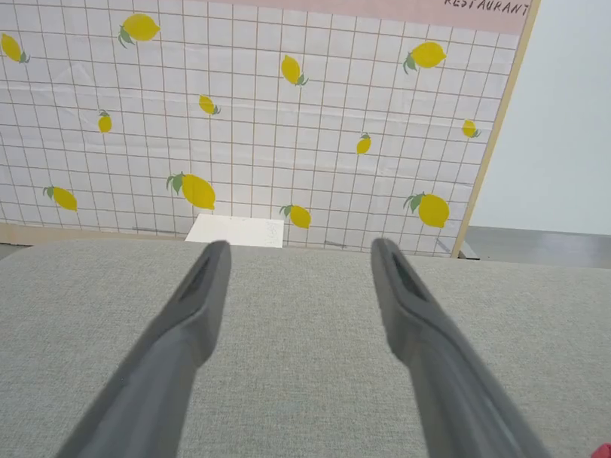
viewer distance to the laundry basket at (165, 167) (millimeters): Not visible
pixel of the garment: Garment not visible
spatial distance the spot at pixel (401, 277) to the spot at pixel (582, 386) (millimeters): 276
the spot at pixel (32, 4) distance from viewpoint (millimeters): 691
